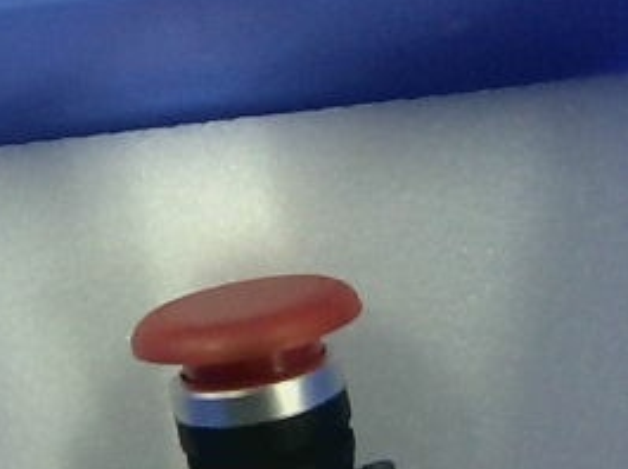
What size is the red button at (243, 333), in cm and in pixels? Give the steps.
Real size ≈ 3.8 cm
Opposite edges: (137, 355), (357, 311)
Size in pixels = √((357 - 137)² + (355 - 311)²) = 224 px
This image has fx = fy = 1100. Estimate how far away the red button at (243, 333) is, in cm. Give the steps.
Depth = focal length × real size / size in pixels = 1100 × 3.8 / 224 = 18.7 cm
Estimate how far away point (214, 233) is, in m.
0.204
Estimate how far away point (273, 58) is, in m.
0.188
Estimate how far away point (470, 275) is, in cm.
20.5
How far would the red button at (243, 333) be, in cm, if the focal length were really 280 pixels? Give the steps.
Depth = focal length × real size / size in pixels = 280 × 3.8 / 224 = 4.8 cm
